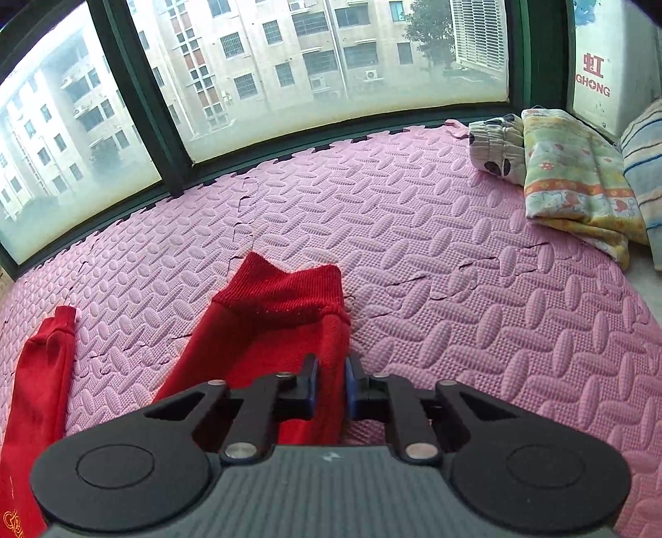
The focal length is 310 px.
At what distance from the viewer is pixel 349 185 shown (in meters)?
0.314

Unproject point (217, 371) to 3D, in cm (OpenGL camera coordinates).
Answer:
(-6.8, -5.1, -17.1)

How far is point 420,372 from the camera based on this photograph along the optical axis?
16.4 cm

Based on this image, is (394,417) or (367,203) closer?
(394,417)

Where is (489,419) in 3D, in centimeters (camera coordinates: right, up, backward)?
(4.2, -3.5, -6.8)

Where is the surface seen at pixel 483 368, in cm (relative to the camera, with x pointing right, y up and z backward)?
(8.6, -4.6, -15.5)

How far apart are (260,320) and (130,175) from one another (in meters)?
0.442

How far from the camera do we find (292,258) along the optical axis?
25.4cm

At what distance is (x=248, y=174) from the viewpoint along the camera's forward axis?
396 mm

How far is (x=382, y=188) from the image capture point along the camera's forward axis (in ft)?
0.974

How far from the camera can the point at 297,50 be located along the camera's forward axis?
1.116 ft

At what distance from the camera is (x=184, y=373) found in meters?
0.151

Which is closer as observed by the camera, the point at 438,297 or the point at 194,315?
the point at 438,297

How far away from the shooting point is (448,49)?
1.138 feet

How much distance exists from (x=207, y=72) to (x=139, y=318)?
1.148 ft

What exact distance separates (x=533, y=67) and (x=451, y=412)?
541mm

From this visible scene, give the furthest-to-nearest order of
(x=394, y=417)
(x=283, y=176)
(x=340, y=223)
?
(x=283, y=176)
(x=340, y=223)
(x=394, y=417)

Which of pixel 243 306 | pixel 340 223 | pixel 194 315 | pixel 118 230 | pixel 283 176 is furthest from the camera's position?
pixel 118 230

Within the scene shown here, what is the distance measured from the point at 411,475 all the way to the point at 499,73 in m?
0.577

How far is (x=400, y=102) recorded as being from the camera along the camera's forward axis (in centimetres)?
41.3

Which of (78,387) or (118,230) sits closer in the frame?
(78,387)

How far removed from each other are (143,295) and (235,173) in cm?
22.9

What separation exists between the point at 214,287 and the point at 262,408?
0.197 m
